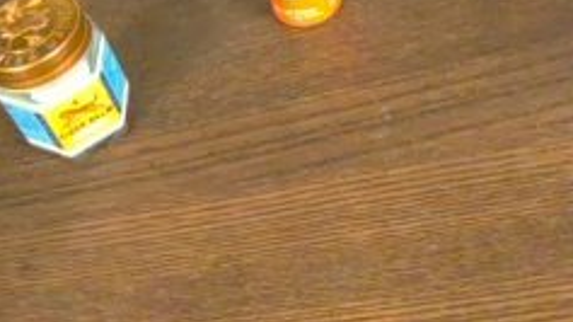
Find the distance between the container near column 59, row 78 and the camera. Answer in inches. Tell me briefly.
From the lens, the container near column 59, row 78 is about 10.4 inches away.
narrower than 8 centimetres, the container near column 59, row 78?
yes
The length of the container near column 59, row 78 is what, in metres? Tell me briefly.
Taking its longest dimension, the container near column 59, row 78 measures about 0.059 metres.
